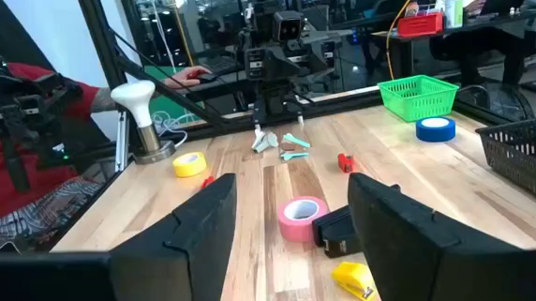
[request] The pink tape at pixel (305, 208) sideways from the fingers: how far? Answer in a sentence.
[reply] The side offset from the fingertips to the pink tape at pixel (305, 208) works out to 3.3 cm right.
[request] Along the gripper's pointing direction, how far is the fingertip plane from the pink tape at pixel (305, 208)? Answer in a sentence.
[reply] Along the gripper's pointing direction, the pink tape at pixel (305, 208) lies ahead of the fingertips by 22.2 cm.
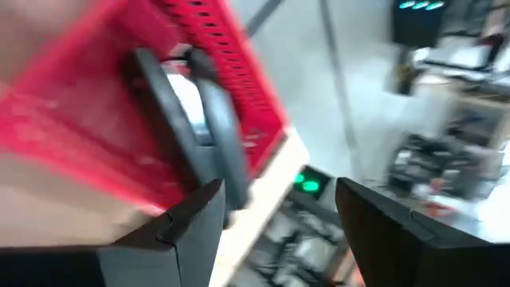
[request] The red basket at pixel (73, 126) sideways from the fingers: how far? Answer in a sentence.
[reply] The side offset from the fingertips to the red basket at pixel (73, 126) works out to 12.1 cm left.
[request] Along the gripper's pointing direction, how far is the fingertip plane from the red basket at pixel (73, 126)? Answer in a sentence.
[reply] Along the gripper's pointing direction, the red basket at pixel (73, 126) lies ahead of the fingertips by 4.9 cm.
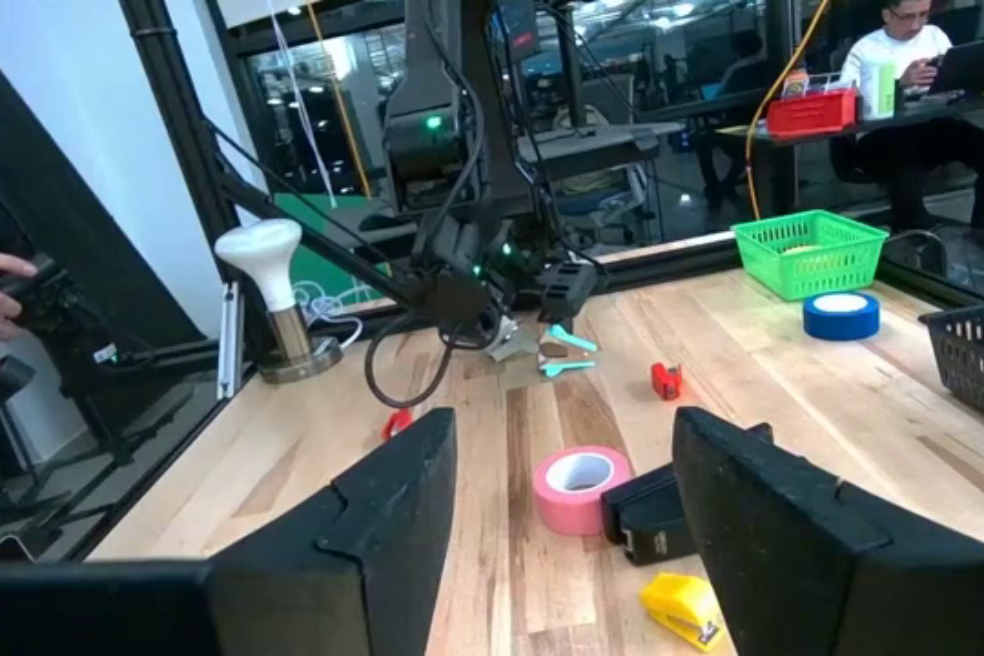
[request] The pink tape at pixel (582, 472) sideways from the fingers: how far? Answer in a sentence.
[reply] The side offset from the fingertips to the pink tape at pixel (582, 472) works out to 2.8 cm right.
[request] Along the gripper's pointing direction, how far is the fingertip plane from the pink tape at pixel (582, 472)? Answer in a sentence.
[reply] Along the gripper's pointing direction, the pink tape at pixel (582, 472) lies ahead of the fingertips by 22.2 cm.
